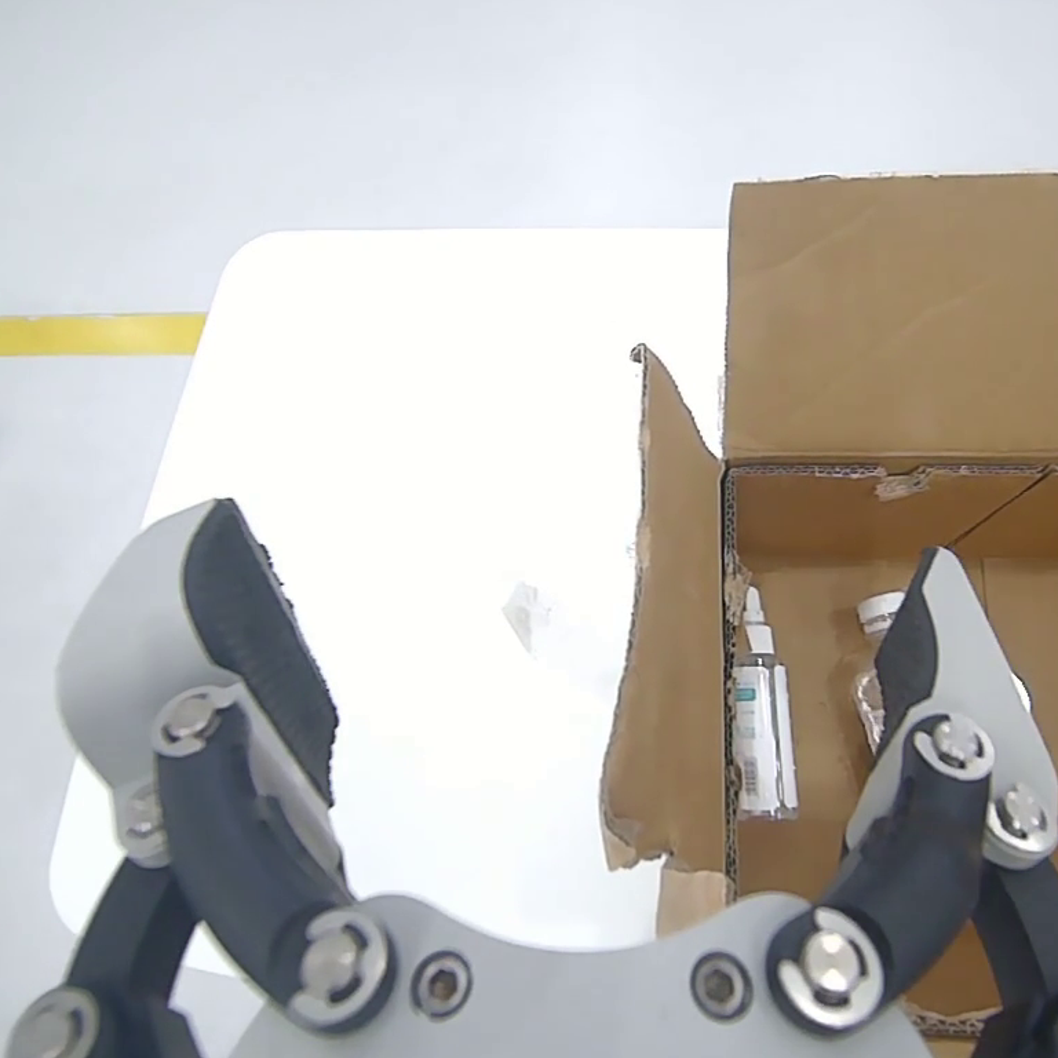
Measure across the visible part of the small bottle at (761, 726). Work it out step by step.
Physical size: about 14.3 cm
Edges: (750, 587), (769, 819)
Size in pixels = sqrt((769 - 750)^2 + (819 - 587)^2) = 233 px
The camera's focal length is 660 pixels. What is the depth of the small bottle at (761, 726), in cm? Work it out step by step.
Depth = focal length * physical size / size in pixels = 660 * 14.3 / 233 = 40.5 cm
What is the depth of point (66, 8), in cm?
173.6
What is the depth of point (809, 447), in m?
0.314
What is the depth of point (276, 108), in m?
1.503
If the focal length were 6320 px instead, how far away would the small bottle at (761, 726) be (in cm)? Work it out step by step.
Depth = focal length * physical size / size in pixels = 6320 * 14.3 / 233 = 387.9 cm
